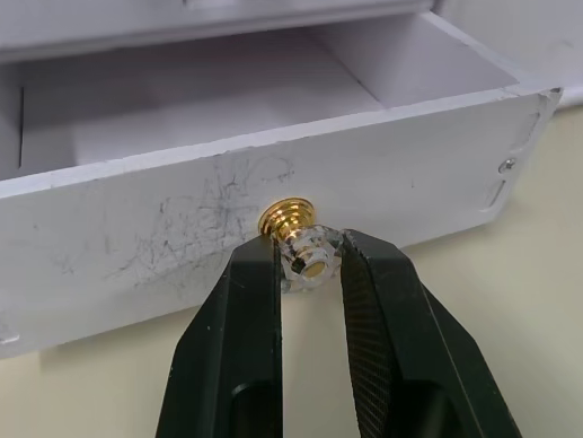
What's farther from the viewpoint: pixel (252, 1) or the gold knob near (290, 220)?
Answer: Looks like pixel (252, 1).
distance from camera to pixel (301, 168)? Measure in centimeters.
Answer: Maybe 9.4 centimeters.
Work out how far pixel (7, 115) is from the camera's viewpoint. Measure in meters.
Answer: Roughly 0.131 meters from the viewpoint.
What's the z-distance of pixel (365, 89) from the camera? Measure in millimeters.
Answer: Somewhere near 183 millimeters.
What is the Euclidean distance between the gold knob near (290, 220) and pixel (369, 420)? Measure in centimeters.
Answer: Approximately 4.4 centimeters.
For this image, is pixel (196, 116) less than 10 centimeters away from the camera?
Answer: no
